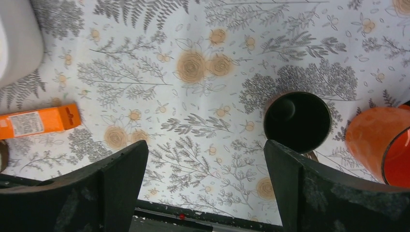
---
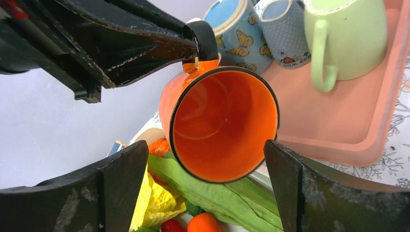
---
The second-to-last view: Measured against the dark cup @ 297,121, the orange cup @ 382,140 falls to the right in the image.
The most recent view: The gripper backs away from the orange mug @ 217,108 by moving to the left.
